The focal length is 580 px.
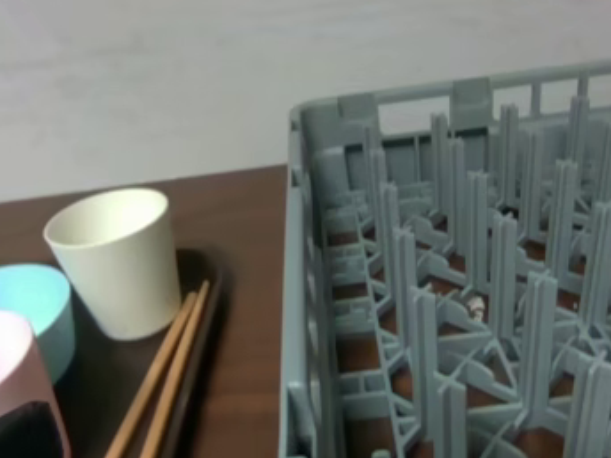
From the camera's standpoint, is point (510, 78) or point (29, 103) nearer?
point (510, 78)

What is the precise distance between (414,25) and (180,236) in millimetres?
293

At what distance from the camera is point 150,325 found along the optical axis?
380mm

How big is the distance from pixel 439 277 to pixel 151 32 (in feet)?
1.17

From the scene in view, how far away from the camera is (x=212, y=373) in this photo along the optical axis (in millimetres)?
352

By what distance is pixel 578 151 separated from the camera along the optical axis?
17.54 inches

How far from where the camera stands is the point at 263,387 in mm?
334

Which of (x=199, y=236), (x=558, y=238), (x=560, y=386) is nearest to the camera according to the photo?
(x=560, y=386)

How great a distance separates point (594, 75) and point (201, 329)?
357 mm

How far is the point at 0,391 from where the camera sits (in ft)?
0.79

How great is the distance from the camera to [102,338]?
0.39m

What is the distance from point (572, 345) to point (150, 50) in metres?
0.45

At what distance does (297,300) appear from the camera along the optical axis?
0.23 m

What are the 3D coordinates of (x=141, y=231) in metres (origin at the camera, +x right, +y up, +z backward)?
(-0.096, -0.002, -0.343)

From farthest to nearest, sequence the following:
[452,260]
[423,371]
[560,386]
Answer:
[452,260]
[560,386]
[423,371]

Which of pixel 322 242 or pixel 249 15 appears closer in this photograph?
pixel 322 242

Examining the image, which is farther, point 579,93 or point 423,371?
point 579,93

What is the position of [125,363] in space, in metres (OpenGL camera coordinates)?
(-0.114, -0.085, -0.368)

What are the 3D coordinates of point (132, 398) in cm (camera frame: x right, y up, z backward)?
(-10.1, -10.0, -34.0)

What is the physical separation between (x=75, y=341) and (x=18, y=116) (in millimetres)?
333

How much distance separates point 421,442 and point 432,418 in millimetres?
15

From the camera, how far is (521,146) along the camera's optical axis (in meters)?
0.47

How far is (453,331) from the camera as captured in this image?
35.5cm
